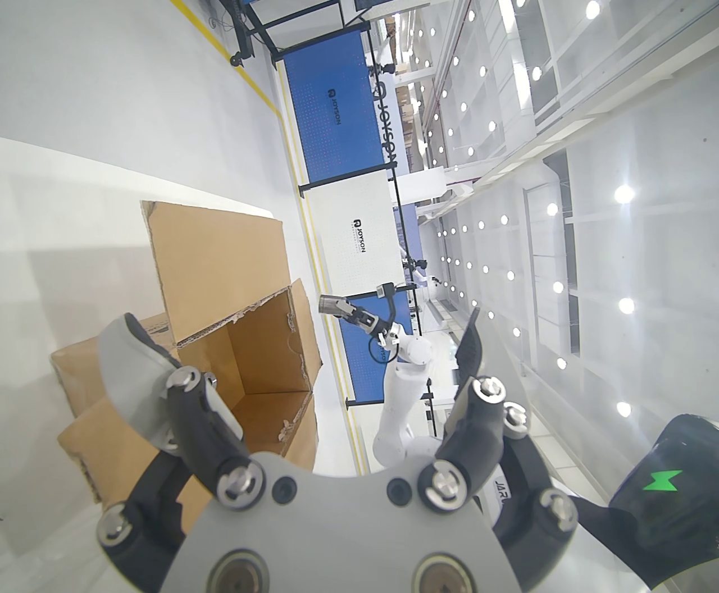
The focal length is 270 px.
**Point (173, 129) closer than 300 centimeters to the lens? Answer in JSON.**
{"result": true}

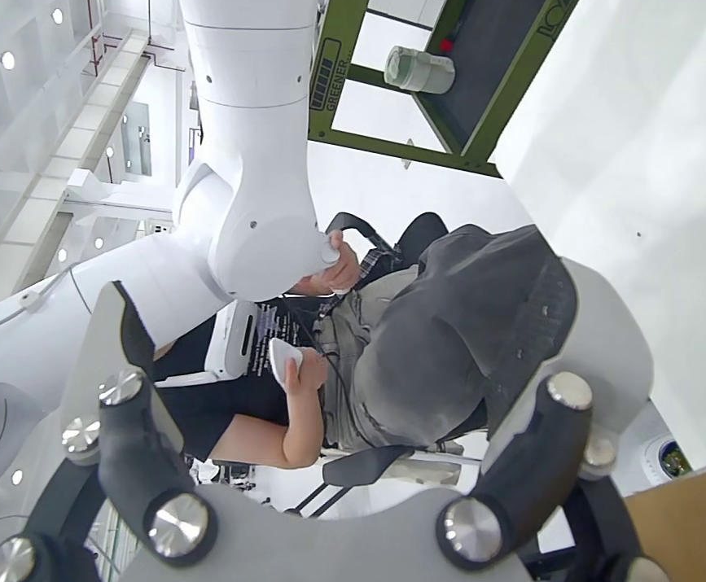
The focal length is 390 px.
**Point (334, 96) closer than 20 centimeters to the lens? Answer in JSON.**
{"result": false}

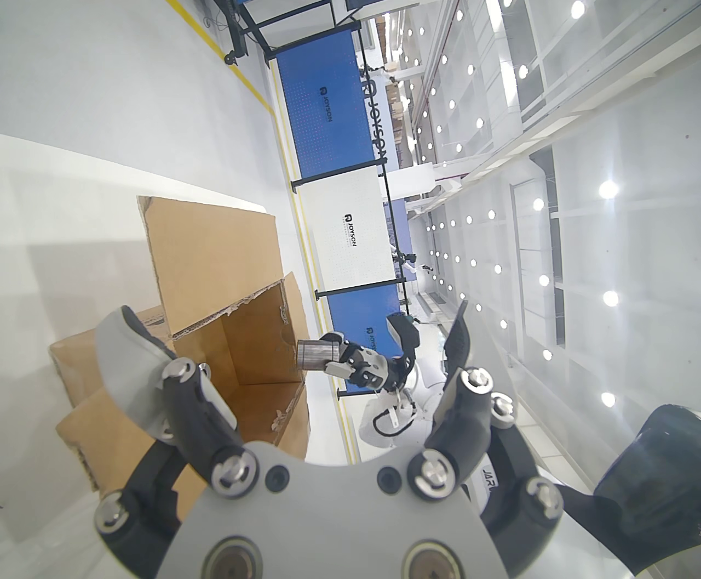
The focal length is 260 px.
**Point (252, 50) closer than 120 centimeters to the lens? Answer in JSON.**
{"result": false}

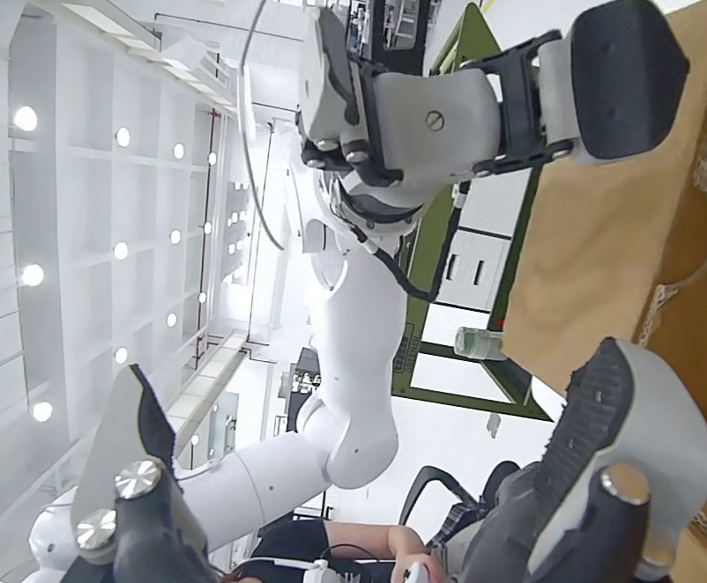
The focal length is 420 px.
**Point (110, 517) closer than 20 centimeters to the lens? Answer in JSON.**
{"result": true}

